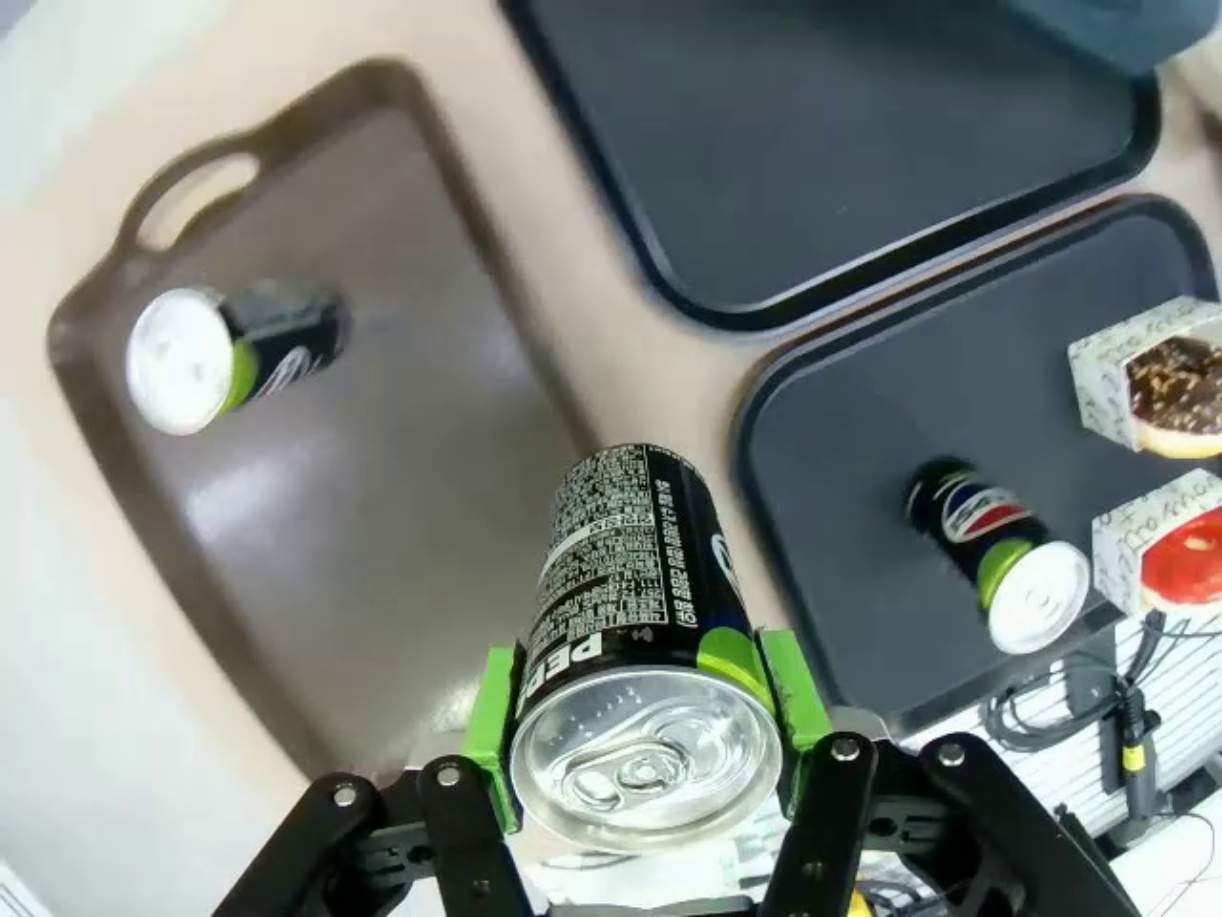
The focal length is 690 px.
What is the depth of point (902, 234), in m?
0.32
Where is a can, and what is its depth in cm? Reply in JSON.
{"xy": [646, 736], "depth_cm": 11.1}
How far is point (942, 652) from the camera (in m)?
0.39
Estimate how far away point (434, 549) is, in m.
0.38
